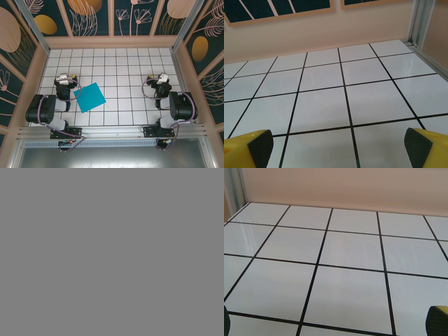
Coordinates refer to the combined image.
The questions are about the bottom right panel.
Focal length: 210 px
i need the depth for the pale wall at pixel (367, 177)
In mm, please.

448 mm.

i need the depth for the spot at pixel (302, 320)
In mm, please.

228 mm.

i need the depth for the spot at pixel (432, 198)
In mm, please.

461 mm.

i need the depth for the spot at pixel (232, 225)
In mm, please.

387 mm.

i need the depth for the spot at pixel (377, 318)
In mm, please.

237 mm.

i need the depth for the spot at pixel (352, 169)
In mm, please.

442 mm.

